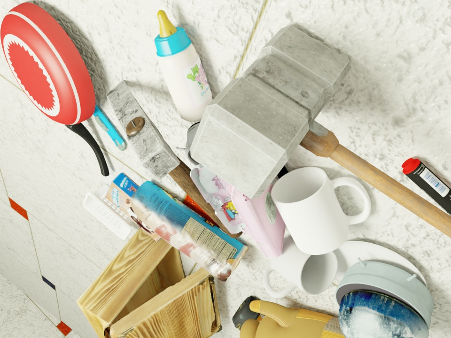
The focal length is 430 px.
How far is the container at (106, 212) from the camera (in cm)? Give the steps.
Opposite edges: (93, 192), (124, 240)
True size parallel to the image plane: about 12.9 cm
Size in the image = sqrt((124 - 93)^2 + (240 - 192)^2) = 57 px
Distance = focal length * true size / size in the image = 430 * 12.9 / 57 = 97.3 cm
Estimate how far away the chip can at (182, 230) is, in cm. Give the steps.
Opposite edges: (135, 192), (236, 266)
True size parallel to the image plane: about 23.3 cm
Size in the image = sqrt((236 - 135)^2 + (266 - 192)^2) = 125 px
Distance = focal length * true size / size in the image = 430 * 23.3 / 125 = 80.2 cm
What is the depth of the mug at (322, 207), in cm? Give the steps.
Opposite edges: (298, 168), (338, 248)
True size parallel to the image plane: about 11.6 cm
Size in the image = sqrt((338 - 298)^2 + (248 - 168)^2) = 89 px
Distance = focal length * true size / size in the image = 430 * 11.6 / 89 = 56.0 cm
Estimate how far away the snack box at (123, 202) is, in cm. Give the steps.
Opposite edges: (106, 192), (160, 238)
True size parallel to the image plane: about 14.8 cm
Size in the image = sqrt((160 - 106)^2 + (238 - 192)^2) = 71 px
Distance = focal length * true size / size in the image = 430 * 14.8 / 71 = 89.6 cm
